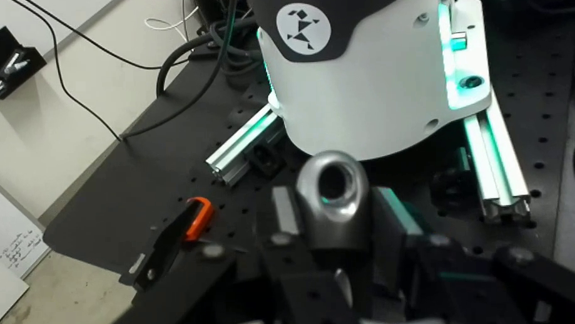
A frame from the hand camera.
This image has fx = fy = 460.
### Find the depth of the point at [64, 136]. (Unit: centimeters)
approximately 162.3 cm

### Determine whether the point at [278, 257] is located at a distance greater than 8 cm from the camera. (yes/no)
yes

### Based on this photo, what's the distance between the point at [428, 296] and the point at [2, 132], in centimeters?
approximately 164.7 cm

### Depth to the point at [79, 276], please. (Unit: centimeters)
approximately 150.9 cm

